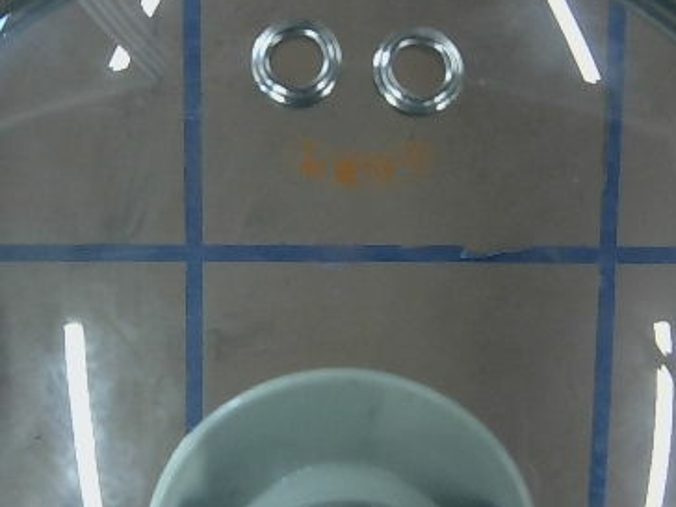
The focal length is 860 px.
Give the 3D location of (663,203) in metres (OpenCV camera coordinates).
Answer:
(0.182, -0.028, 0.493)

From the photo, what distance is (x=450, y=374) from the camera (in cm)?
50.3

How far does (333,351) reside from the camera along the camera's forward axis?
0.492m

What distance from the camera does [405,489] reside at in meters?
0.143

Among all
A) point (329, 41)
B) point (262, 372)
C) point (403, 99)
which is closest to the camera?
point (329, 41)

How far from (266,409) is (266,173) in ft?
1.085

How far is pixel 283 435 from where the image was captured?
150mm

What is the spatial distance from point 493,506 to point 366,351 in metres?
0.347

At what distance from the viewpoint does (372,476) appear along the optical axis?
14.4cm

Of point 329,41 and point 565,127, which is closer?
point 329,41

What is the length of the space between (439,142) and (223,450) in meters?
0.358

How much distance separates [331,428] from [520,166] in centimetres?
36.2

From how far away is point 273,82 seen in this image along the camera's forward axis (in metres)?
0.228

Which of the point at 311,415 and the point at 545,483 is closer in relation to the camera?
the point at 311,415

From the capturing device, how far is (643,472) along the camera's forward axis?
451 millimetres

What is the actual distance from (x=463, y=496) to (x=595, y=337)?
0.377 m

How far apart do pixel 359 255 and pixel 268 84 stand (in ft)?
0.880

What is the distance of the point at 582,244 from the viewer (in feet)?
1.636

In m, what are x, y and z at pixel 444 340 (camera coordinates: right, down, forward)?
(0.061, 0.050, 0.500)

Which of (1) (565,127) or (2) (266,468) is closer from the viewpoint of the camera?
(2) (266,468)

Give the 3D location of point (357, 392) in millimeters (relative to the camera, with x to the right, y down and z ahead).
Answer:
(3, 24, 152)

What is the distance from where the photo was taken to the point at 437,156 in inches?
19.08

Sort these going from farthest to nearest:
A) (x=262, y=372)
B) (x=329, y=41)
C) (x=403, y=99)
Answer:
(x=262, y=372)
(x=403, y=99)
(x=329, y=41)
